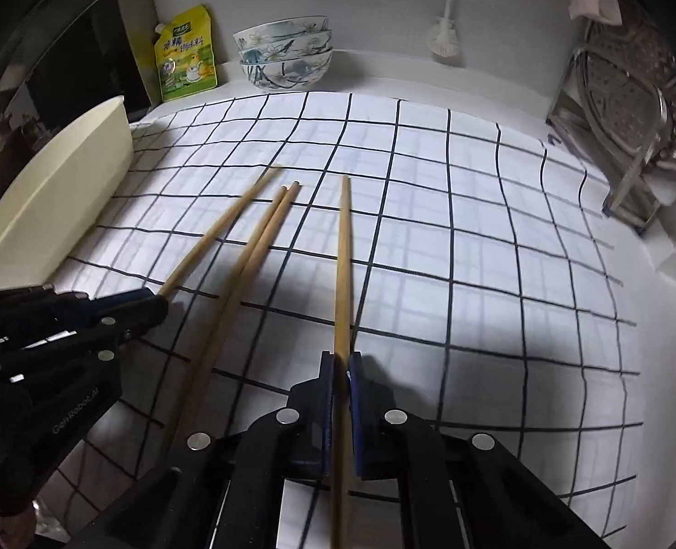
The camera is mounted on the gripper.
<question>Please tell me the depth of the spot at pixel x=269, y=239 as seen from the camera. Round it. Write numbers in words.</question>
<answer>seventeen centimetres</answer>
<question>Give the depth of the spot at pixel x=321, y=90 relative to the camera. Round it. Write numbers in words.</question>
<answer>thirty-one centimetres</answer>
<question>Farther one, the spot at pixel x=524, y=242 or the spot at pixel x=128, y=472?</question>
<answer>the spot at pixel x=524, y=242</answer>
<question>When you look at this photo, can you tell me which of the two, the spot at pixel x=347, y=273 or the spot at pixel x=274, y=355, is positioned farther away from the camera that took it?</question>
<answer>the spot at pixel x=347, y=273</answer>
<question>I'm checking: the spot at pixel x=271, y=289 further than 26 centimetres from the camera? (yes/no)</question>
<answer>no</answer>
